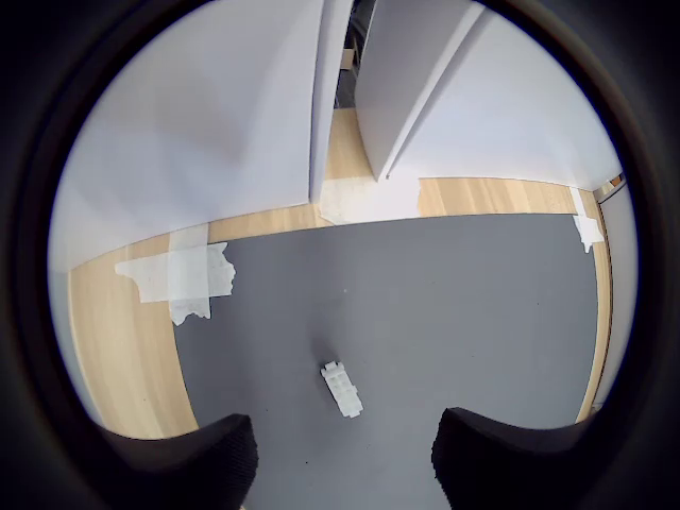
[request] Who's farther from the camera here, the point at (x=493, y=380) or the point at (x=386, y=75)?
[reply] The point at (x=493, y=380)
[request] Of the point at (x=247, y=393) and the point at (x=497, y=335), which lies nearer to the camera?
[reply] The point at (x=247, y=393)
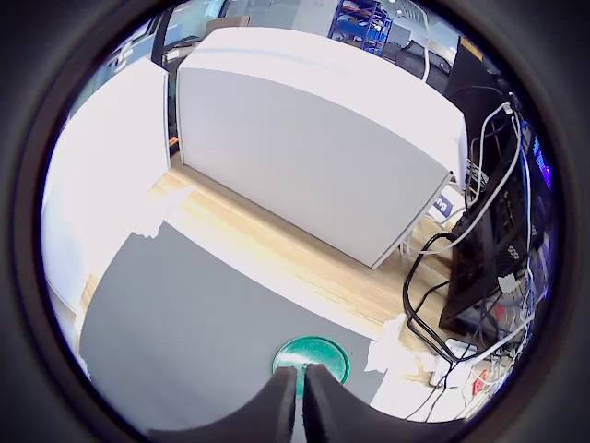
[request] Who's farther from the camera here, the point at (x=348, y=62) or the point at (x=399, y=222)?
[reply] The point at (x=399, y=222)
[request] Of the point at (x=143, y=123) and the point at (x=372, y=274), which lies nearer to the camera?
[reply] The point at (x=143, y=123)
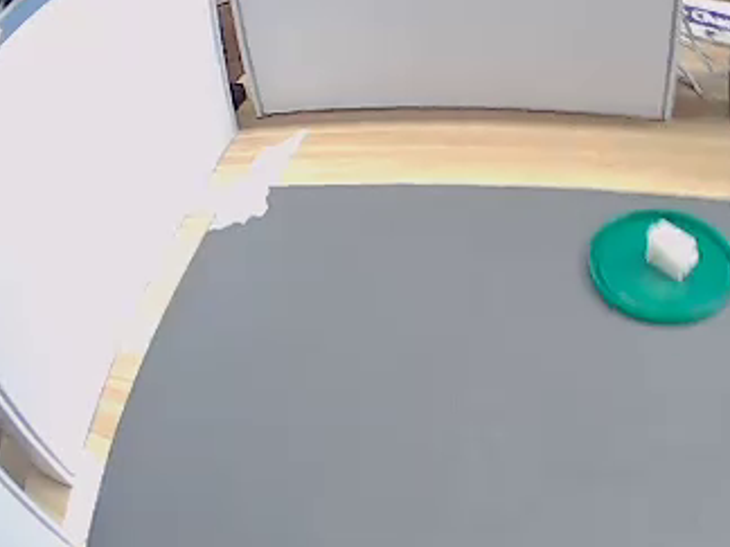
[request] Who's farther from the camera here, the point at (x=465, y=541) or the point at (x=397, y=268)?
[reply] The point at (x=397, y=268)
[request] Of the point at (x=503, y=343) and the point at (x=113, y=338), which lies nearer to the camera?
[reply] The point at (x=503, y=343)
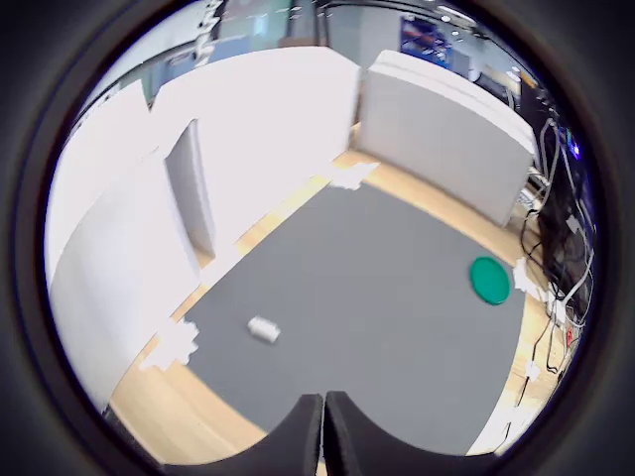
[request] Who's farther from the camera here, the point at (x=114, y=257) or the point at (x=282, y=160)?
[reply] The point at (x=282, y=160)
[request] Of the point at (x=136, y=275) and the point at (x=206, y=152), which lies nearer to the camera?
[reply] The point at (x=136, y=275)
